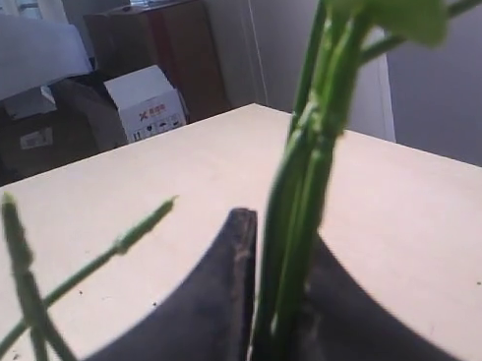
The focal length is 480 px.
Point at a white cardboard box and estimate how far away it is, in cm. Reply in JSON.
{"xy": [141, 109], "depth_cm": 153.1}
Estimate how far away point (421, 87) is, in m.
0.90
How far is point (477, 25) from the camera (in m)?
0.77
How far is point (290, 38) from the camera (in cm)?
138.1
